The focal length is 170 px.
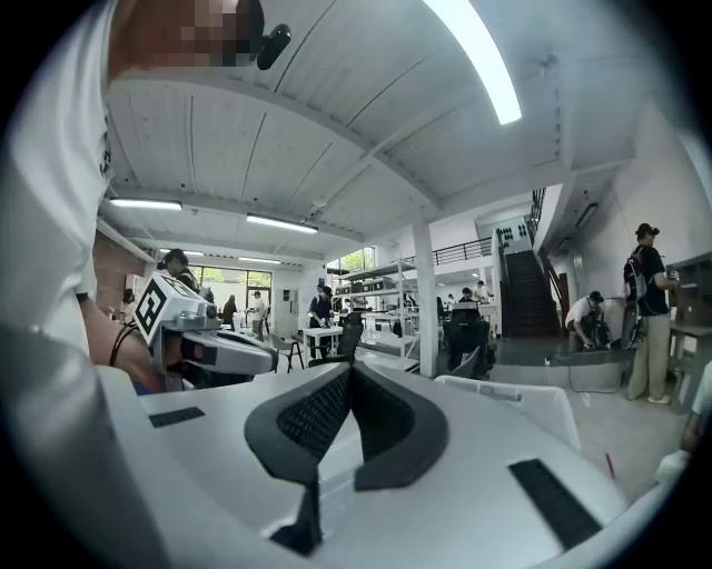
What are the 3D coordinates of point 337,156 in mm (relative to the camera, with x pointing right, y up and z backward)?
(-226, 1428, -1650)

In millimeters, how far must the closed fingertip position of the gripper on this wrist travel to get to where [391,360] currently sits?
3132

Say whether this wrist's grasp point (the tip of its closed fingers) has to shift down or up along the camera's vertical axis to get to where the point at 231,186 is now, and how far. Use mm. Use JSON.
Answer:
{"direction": "up", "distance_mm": 1399}

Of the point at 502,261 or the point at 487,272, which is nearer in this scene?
the point at 502,261

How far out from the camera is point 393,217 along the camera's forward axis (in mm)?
3150

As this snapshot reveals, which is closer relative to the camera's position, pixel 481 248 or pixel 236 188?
pixel 236 188

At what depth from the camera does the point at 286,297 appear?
5242 millimetres

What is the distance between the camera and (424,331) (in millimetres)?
2487

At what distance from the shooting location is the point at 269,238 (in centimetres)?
382.7

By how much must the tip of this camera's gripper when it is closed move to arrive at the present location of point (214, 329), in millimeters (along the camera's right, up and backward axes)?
(-190, -14, -78)

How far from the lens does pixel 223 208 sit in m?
2.083

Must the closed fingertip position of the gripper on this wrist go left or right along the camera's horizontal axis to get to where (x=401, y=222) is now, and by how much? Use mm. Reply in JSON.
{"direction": "right", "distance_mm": 844}

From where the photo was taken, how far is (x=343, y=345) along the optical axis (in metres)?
2.225

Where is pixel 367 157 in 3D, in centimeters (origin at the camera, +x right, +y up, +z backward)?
(10.1, 122.7, -143.9)

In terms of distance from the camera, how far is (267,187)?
205.0cm

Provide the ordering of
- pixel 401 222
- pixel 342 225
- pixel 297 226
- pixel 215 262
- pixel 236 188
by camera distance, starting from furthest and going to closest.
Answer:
pixel 215 262 > pixel 342 225 > pixel 401 222 > pixel 297 226 > pixel 236 188

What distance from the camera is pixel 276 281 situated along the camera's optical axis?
5.136 meters

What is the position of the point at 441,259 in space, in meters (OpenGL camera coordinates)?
(4.271, 1.092, -8.002)

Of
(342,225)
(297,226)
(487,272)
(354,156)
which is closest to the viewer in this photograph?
(354,156)

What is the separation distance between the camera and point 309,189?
2.217 m

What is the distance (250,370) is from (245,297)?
597.2cm

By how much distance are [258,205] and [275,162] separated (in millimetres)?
1066

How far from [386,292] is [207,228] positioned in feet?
13.196

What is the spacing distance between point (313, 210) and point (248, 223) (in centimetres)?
155.4

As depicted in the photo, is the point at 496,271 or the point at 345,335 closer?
the point at 345,335

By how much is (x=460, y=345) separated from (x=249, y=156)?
10.409ft

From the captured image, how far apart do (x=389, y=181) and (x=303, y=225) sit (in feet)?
5.030
